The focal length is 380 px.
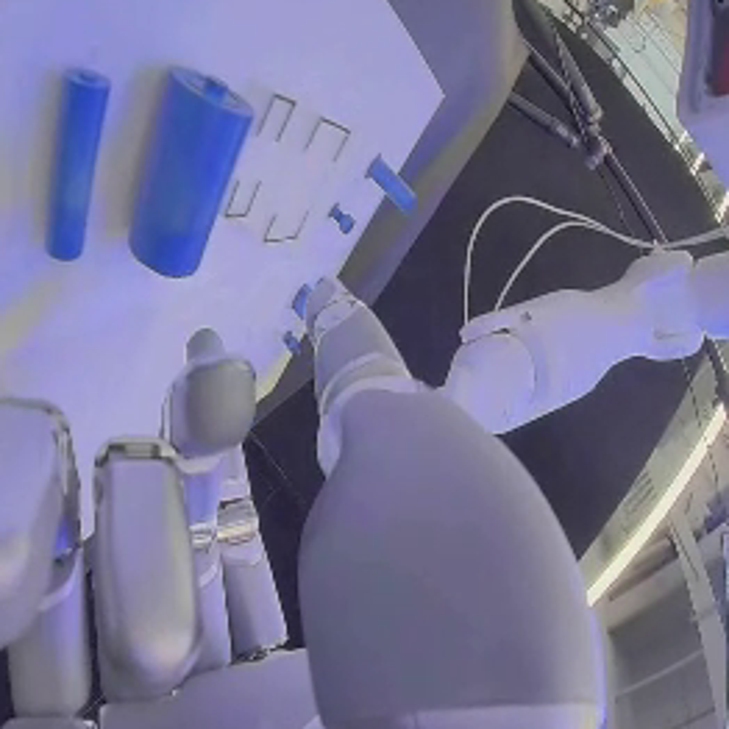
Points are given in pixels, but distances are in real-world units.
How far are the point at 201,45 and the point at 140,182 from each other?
4.8cm

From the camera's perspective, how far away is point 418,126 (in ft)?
1.18

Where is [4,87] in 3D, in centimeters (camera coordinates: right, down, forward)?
(-9.0, -6.5, 6.2)

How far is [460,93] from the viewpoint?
40.5cm

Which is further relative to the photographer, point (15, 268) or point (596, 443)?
point (596, 443)

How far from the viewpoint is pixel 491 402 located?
39.3cm

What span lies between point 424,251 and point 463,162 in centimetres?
18.6

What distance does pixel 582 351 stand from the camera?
0.41m

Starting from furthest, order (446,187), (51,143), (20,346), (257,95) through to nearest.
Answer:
1. (446,187)
2. (257,95)
3. (20,346)
4. (51,143)

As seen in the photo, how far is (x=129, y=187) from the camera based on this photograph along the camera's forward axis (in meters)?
0.12

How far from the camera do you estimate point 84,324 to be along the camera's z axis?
5.48 inches

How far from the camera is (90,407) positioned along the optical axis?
170mm

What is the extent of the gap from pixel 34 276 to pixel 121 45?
0.241 ft

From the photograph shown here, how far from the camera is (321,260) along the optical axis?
13.87 inches

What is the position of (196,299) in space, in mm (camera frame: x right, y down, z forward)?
(-98, -33, 210)

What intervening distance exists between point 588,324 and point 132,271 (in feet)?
1.51

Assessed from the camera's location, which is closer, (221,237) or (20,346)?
(20,346)

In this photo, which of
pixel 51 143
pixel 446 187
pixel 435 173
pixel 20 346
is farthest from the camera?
pixel 446 187

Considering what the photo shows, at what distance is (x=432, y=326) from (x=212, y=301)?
0.69m

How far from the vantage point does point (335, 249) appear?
0.37 metres

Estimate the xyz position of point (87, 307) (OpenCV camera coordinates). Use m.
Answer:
(-0.119, -0.024, 0.137)

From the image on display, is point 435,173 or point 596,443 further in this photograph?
point 596,443

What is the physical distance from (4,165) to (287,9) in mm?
120
